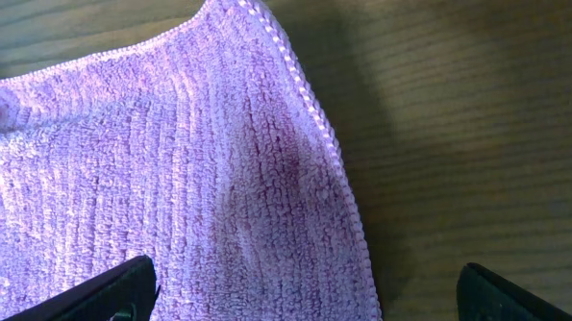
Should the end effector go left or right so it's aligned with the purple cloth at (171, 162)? left
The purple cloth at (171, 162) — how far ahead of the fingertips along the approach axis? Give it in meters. 0.052 m
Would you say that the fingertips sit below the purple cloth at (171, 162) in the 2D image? yes
